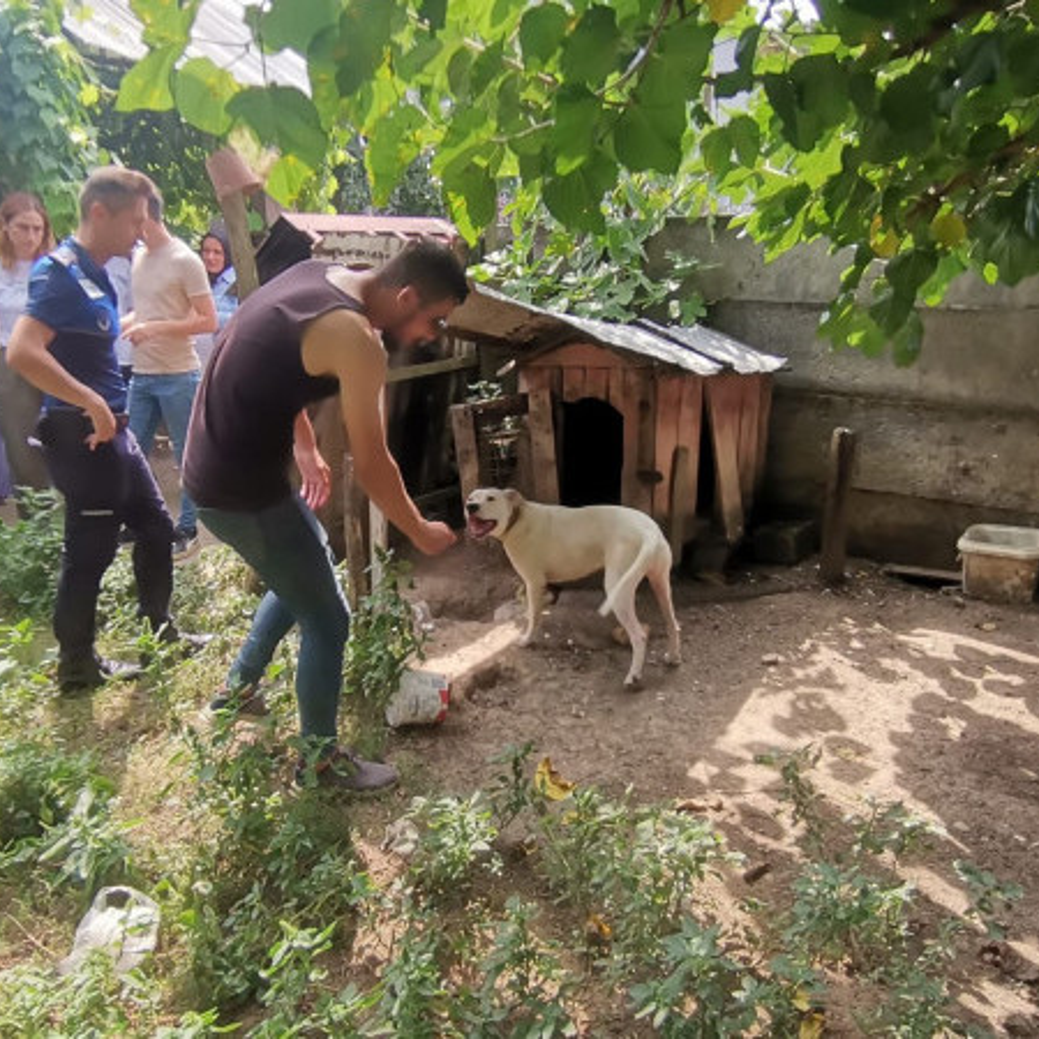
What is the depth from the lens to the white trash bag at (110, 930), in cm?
232.8
